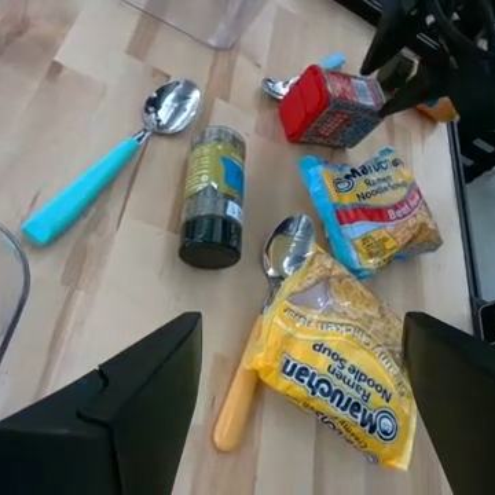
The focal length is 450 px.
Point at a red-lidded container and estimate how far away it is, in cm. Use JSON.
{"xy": [334, 101], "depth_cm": 39.6}
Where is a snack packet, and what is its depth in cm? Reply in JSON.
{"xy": [325, 351], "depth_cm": 31.4}
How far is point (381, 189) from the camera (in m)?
0.412
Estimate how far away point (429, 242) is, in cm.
42.6
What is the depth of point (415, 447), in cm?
36.1
